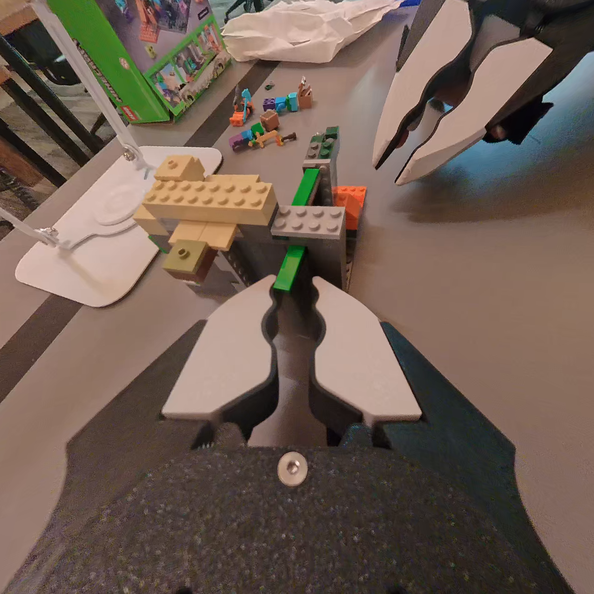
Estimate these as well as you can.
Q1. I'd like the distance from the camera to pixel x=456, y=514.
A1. approximately 4.4 centimetres

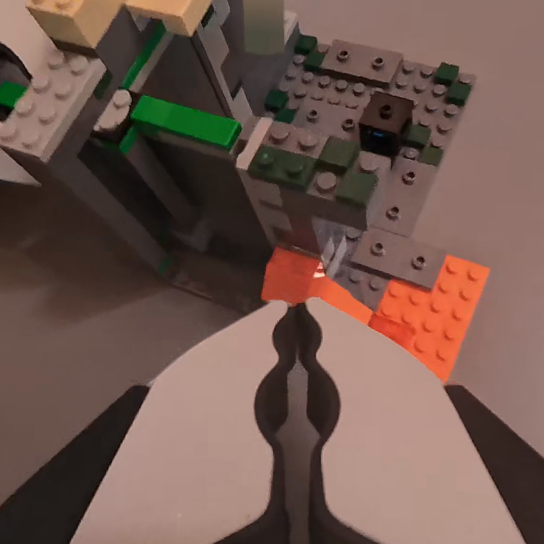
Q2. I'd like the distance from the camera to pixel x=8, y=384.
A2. approximately 20.7 centimetres

